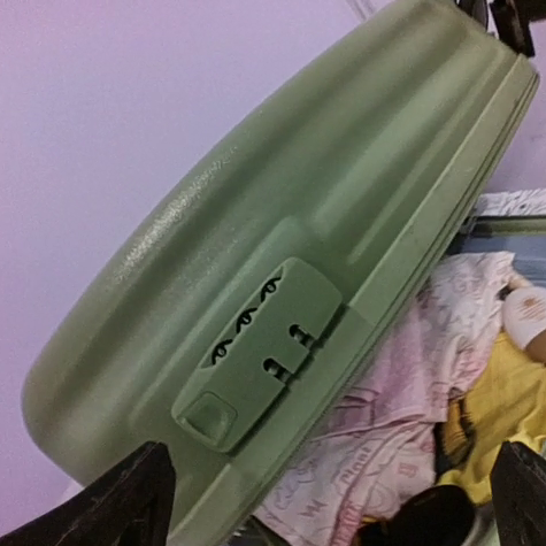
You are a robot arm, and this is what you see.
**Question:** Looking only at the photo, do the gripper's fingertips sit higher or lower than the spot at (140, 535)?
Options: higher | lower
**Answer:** higher

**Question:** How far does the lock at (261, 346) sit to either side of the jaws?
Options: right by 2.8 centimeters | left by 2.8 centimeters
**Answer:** left by 2.8 centimeters

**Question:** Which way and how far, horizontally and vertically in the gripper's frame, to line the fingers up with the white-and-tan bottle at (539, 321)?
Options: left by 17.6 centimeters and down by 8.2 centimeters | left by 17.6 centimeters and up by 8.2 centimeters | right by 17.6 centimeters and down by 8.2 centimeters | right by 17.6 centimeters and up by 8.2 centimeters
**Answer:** right by 17.6 centimeters and down by 8.2 centimeters

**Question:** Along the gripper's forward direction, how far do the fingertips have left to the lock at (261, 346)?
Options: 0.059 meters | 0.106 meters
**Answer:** 0.059 meters

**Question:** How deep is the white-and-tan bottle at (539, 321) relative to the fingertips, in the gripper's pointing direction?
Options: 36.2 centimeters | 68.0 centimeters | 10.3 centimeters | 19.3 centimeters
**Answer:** 19.3 centimeters

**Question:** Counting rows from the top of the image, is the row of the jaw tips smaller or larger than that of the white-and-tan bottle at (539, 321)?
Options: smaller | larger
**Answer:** larger

